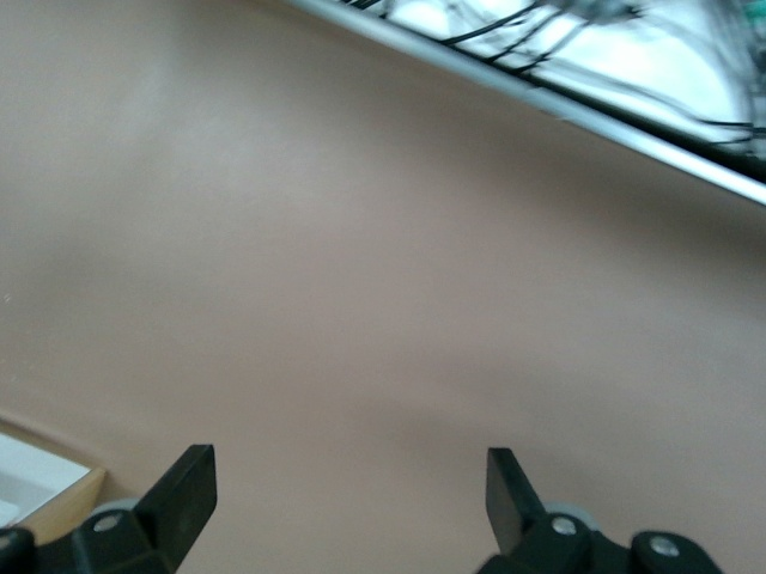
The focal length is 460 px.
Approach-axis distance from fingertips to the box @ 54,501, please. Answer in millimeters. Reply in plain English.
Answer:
Counting only the direction the gripper points, the box @ 54,501 is ahead of the jaw tips by 260 millimeters.
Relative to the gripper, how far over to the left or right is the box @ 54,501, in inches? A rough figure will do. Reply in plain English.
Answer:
For the fingers to line up with the box @ 54,501, the hand should shift 12 inches to the left.
